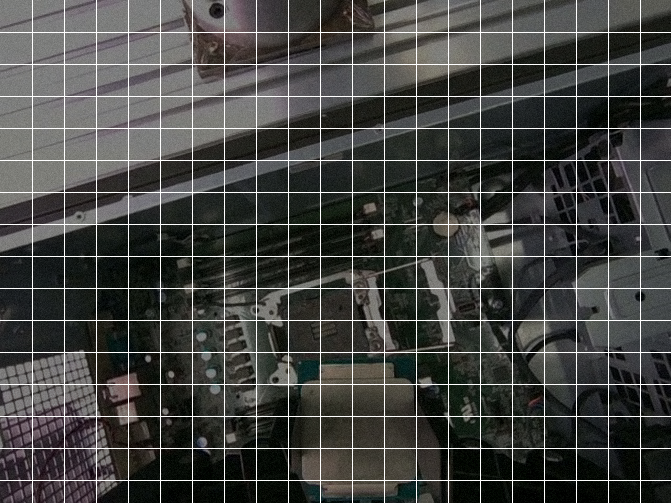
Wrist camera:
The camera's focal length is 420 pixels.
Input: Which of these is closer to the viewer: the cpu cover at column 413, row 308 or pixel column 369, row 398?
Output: pixel column 369, row 398
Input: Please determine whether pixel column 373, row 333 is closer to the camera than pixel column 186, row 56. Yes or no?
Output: Yes
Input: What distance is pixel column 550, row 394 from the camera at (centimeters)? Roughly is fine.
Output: 31
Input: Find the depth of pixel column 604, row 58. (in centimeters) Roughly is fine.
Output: 18
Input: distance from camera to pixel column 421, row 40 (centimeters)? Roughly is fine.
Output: 36
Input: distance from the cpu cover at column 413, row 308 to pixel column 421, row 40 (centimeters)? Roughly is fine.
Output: 23
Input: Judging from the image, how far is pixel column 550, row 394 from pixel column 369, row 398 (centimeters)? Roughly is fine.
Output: 22
